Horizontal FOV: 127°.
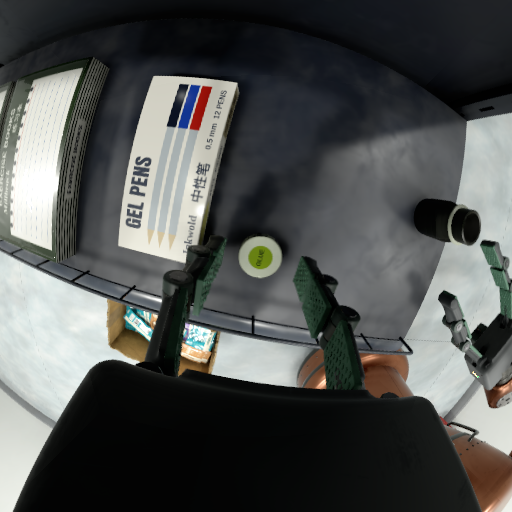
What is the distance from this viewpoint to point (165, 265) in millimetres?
210

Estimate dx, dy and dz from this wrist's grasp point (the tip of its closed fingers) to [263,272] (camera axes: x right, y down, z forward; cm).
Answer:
(0.3, 0.3, 2.7)

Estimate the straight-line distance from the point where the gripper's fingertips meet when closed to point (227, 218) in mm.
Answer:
59

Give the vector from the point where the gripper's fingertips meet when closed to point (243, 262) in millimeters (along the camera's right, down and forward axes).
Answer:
(-14, -5, 24)

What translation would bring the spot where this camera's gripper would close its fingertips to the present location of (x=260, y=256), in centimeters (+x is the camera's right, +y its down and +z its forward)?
(0.0, -1.1, 2.3)

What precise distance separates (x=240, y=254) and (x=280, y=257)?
3.4 centimetres

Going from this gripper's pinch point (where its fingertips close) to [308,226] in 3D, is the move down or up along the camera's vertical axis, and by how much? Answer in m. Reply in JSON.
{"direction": "up", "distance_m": 0.037}

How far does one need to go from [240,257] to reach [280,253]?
3.4 centimetres

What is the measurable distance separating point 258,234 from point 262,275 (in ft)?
0.12

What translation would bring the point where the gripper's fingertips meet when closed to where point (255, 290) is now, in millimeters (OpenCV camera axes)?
(-4, 22, 47)

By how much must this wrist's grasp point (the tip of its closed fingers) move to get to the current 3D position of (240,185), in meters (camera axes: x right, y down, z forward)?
(-0.017, -0.071, 0.020)

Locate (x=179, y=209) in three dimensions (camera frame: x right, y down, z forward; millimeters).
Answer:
(-61, -37, 174)

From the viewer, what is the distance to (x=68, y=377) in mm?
1038

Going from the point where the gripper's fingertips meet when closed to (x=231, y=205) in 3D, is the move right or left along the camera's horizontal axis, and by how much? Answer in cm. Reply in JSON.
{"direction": "left", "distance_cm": 2.5}

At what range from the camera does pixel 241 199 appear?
0.19 metres

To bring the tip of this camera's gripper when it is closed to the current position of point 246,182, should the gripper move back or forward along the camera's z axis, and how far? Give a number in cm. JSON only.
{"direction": "forward", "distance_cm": 1.9}

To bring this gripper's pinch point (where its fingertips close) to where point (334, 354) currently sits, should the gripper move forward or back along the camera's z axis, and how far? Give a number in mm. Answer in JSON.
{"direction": "back", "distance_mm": 70}

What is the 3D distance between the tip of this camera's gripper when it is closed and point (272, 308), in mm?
68

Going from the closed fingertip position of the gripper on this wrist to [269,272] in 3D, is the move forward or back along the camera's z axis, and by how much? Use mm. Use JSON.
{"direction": "forward", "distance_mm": 27}

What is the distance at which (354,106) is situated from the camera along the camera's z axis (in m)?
0.17
